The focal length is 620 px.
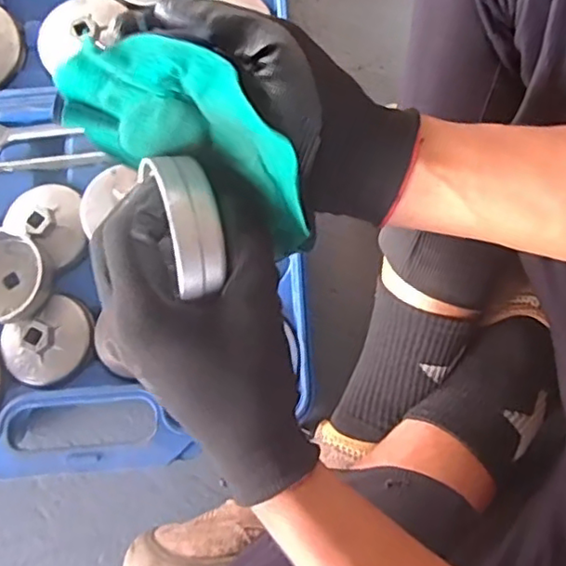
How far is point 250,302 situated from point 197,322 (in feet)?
0.09

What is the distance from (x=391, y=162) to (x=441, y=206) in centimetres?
3.7

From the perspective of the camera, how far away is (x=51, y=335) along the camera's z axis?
0.53 meters

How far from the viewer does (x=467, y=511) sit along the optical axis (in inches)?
15.92

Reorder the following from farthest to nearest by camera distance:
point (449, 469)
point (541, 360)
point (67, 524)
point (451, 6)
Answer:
point (67, 524), point (541, 360), point (449, 469), point (451, 6)

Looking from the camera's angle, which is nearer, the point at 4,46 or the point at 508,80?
the point at 508,80

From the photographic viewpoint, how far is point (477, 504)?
407 millimetres

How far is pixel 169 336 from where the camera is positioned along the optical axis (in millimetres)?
295

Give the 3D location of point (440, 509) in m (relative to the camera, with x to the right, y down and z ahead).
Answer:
(0.101, 0.143, 0.400)

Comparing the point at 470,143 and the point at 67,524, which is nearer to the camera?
the point at 470,143

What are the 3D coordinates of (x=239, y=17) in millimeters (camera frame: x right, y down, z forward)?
(-22, -135, 305)

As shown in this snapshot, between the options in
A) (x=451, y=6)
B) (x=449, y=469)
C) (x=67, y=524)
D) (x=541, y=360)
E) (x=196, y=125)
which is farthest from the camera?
(x=67, y=524)

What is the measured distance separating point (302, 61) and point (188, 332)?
0.14m

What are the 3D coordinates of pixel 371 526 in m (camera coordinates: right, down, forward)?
(0.045, 0.122, 0.319)

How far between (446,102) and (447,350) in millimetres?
180

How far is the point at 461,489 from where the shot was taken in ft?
1.33

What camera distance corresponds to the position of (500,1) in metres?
0.35

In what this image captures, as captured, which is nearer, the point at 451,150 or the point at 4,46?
the point at 451,150

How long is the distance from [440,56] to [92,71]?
0.21 meters

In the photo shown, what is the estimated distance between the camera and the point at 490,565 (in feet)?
1.27

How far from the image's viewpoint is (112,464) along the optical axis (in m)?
0.51

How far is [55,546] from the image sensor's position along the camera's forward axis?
548 millimetres

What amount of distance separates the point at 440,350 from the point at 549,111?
0.615ft
